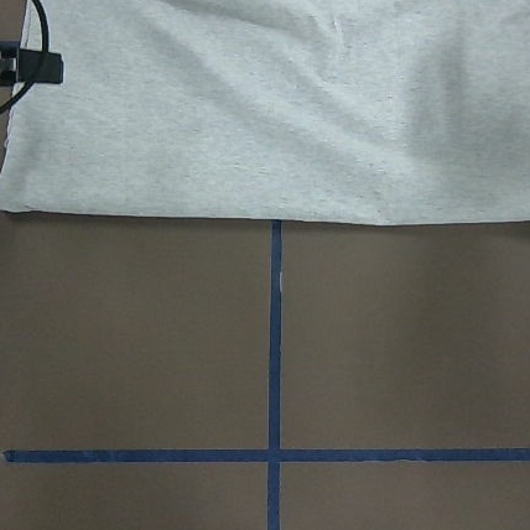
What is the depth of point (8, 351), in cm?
78.8
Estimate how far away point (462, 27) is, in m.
0.895
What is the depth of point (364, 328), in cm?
79.6
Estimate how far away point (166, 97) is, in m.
0.870
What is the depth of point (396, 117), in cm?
86.4
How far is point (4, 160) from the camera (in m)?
0.845
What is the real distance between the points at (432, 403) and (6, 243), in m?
0.423
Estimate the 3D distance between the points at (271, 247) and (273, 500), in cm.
22.3
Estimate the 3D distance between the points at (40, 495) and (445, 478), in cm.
34.9
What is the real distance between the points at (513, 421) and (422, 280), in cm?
14.7
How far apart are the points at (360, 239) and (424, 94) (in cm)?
16.2
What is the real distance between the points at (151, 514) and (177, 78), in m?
0.409
